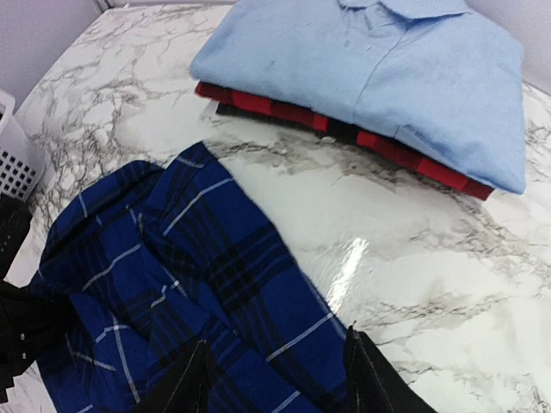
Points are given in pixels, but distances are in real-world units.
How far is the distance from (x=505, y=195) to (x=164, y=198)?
29.6 cm

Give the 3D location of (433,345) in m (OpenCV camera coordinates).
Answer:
(0.121, 0.104, 0.177)

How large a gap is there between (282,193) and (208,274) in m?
0.089

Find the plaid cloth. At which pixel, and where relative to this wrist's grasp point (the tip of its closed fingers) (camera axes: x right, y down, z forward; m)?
(224, 283), offset (-0.032, 0.004, 0.107)

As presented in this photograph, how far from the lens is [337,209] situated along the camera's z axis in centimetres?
23.1

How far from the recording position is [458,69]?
0.177m

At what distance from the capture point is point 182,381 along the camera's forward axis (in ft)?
0.219

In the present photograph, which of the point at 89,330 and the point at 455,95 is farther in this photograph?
the point at 89,330

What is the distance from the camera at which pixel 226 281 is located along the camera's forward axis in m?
0.201

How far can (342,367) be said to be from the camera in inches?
6.50

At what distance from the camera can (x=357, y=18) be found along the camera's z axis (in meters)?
0.212

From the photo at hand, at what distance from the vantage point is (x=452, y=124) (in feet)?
0.514

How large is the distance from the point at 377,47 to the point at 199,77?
0.483 ft

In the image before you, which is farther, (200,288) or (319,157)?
(319,157)

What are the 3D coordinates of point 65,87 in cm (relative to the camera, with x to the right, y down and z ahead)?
(-33.3, -19.1, 38.1)

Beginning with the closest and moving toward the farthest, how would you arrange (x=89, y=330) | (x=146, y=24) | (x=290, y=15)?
(x=89, y=330), (x=290, y=15), (x=146, y=24)

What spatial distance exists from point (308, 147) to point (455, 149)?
0.429 feet

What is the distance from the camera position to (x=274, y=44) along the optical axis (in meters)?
0.209
